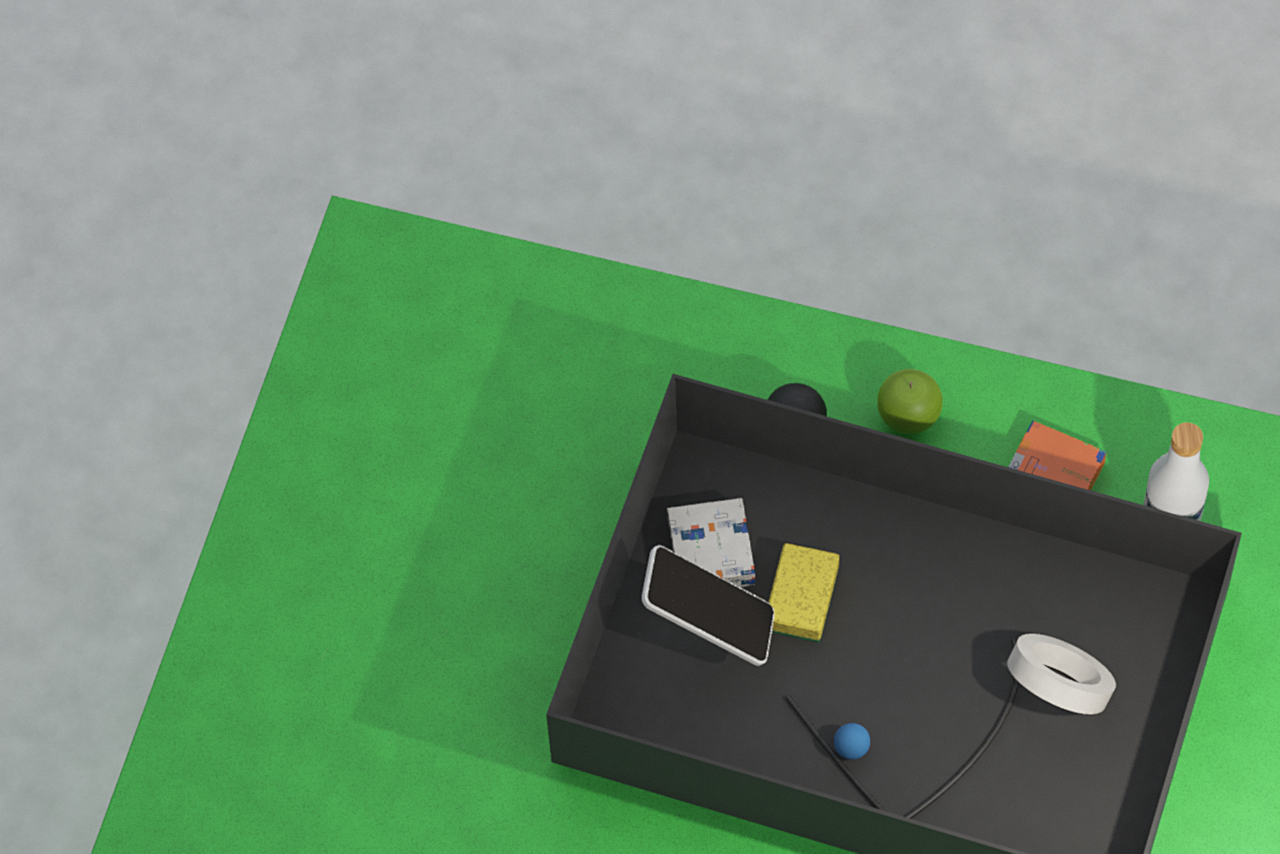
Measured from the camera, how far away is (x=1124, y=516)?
4.148m

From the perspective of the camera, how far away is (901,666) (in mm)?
4175

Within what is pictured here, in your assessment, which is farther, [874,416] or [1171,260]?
[1171,260]

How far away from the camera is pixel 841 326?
436.3cm

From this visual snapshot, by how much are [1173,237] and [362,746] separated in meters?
1.452

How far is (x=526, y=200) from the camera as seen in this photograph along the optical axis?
5.151 meters

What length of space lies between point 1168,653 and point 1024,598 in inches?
6.18

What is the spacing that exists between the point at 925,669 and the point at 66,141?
157.5 centimetres

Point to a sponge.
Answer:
(803, 591)

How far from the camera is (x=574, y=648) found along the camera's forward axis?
4.065 meters

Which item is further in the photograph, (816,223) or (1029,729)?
(816,223)

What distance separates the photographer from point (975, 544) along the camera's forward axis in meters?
4.236

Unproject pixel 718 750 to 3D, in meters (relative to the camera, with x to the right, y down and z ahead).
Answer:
(0.079, 0.326, 4.137)

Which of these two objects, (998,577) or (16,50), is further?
(16,50)

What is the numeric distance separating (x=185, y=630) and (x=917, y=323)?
3.981 feet

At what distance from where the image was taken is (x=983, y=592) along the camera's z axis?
13.816 ft

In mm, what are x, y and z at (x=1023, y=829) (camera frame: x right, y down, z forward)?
(382, 401, 4089)

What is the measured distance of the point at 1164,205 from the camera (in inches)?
201.75
